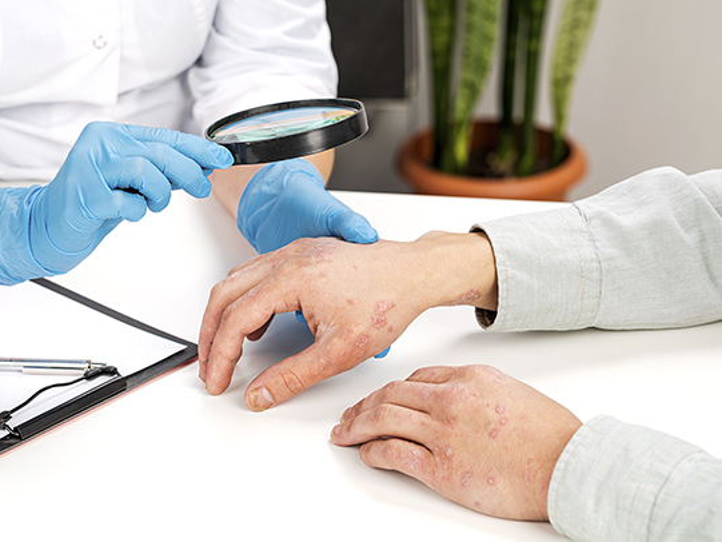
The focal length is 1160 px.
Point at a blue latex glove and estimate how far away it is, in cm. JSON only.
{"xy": [88, 199], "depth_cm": 73.3}
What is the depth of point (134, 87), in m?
1.04
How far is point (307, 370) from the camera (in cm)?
74.0
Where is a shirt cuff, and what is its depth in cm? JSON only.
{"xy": [543, 271], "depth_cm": 79.5}
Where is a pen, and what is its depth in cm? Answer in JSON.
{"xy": [0, 363], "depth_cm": 77.2}
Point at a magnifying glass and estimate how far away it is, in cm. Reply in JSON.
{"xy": [290, 130], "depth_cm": 77.0}
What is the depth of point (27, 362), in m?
0.77
